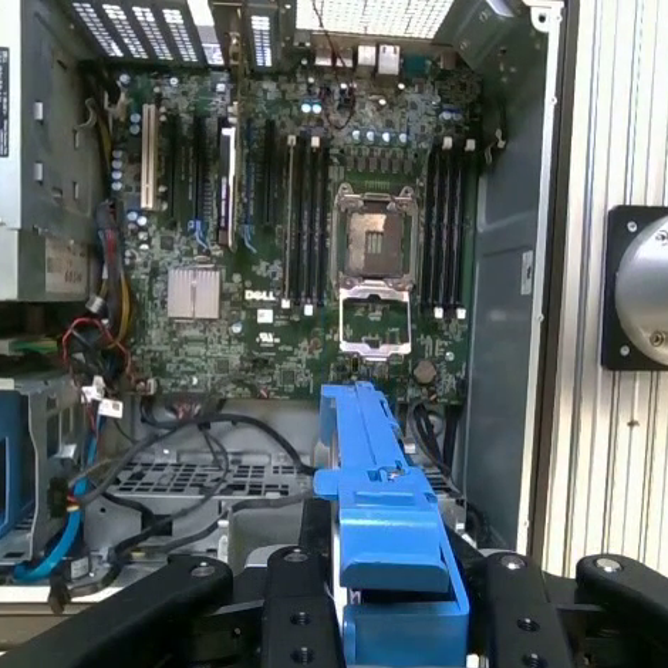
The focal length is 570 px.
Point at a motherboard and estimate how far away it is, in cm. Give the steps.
Location: (297, 206)
Endpoints: (288, 397), (297, 68)
Size in the image = √((297 - 288)² + (397 - 68)²) = 329 px
Real size ≈ 29.2 cm
Depth = focal length · real size / size in the image = 570 · 29.2 / 329 = 50.6 cm
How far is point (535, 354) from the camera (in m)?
0.379
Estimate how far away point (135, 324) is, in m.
0.503
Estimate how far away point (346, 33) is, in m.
0.447
